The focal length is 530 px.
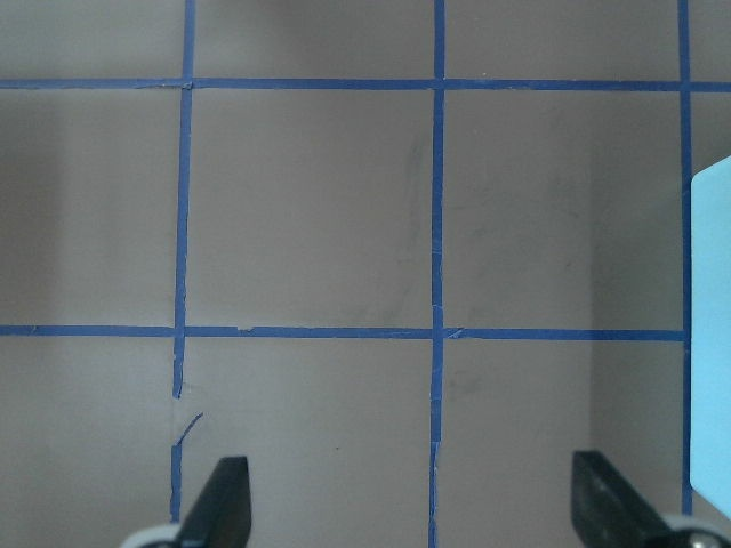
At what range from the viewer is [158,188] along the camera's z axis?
50.8cm

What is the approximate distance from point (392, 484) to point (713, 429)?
0.29 meters

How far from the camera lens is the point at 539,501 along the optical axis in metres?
0.50

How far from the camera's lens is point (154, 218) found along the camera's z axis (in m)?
0.51

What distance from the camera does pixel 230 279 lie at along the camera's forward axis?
19.95 inches

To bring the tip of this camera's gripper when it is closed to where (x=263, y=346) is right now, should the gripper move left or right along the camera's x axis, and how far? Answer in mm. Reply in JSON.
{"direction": "left", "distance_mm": 115}

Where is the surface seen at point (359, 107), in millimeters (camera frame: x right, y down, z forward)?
(-13, -157, 510)

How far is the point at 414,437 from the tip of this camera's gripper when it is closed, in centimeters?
35.8

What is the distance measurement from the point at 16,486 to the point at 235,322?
264mm

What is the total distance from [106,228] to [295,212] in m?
0.18

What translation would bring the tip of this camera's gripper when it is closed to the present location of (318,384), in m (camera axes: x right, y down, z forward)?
(-0.063, 0.049, 0.345)

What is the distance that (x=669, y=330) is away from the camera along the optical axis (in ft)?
1.65

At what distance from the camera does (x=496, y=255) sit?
506 mm

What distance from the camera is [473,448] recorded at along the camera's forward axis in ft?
1.65

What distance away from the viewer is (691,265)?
0.50 m

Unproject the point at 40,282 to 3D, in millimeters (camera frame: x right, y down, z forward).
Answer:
(-320, 12, 507)

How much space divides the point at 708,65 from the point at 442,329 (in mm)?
363

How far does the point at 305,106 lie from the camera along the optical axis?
0.51 m

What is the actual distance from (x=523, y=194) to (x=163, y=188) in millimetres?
346

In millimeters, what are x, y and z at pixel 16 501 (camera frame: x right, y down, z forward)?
(-342, 223, 503)

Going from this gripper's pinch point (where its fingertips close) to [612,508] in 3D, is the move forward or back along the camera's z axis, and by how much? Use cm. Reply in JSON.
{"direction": "back", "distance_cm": 3.9}

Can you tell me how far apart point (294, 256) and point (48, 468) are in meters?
0.31
